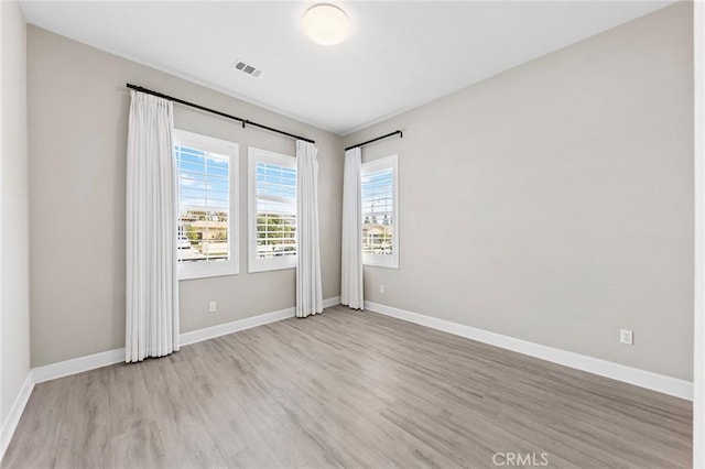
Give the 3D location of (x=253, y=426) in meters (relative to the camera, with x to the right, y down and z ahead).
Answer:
(-0.65, 1.26, 2.00)

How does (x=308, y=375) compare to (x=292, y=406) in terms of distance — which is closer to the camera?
(x=292, y=406)

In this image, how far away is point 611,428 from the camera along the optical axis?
197 centimetres

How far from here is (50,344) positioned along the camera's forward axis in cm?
257

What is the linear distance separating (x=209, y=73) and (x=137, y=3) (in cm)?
93

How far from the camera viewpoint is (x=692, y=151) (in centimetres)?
232

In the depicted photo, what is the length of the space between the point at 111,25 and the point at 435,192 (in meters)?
3.57

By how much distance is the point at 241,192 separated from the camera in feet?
12.5

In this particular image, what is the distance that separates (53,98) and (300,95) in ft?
7.54

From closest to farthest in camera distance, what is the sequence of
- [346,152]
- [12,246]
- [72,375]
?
1. [12,246]
2. [72,375]
3. [346,152]

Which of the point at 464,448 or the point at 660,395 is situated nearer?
the point at 464,448

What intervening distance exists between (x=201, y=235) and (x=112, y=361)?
1436mm

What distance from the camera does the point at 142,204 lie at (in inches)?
116

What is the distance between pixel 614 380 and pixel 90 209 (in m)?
4.80

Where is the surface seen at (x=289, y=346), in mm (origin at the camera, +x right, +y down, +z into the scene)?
(-681, 1203, 3271)

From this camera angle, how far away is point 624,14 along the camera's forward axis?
2.45 meters

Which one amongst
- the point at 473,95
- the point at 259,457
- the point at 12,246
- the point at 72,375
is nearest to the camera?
the point at 259,457

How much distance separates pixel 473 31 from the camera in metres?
2.63

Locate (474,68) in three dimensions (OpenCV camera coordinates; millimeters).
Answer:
(1275, -1737, 3186)

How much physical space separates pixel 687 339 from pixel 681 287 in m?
0.38

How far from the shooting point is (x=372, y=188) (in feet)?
15.4

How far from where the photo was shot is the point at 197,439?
188cm
